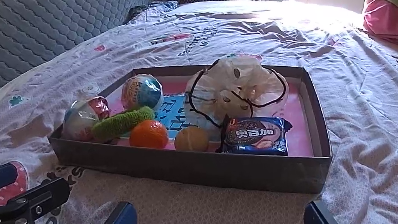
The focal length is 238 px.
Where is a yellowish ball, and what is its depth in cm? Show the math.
Pixel: (191, 139)
Endpoints: (175, 138), (209, 138)
Size in the image = 209 − 175 = 34 px
Physical size ≈ 3.1 cm
Distance from the camera = focal length × physical size / size in the image = 238 × 3.1 / 34 = 21.7 cm
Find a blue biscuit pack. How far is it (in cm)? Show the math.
Pixel: (255, 136)
Endpoints: (221, 133), (286, 136)
Size in the image = √((286 − 221)² + (136 − 133)²) = 65 px
Physical size ≈ 5.9 cm
Distance from the camera = focal length × physical size / size in the image = 238 × 5.9 / 65 = 21.6 cm
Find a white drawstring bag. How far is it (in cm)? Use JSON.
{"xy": [236, 91], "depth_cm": 21.1}
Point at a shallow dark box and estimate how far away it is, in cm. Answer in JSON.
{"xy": [193, 170], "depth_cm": 19.9}
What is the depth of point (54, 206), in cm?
12.8
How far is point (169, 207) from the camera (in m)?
0.186
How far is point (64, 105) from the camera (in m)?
0.350
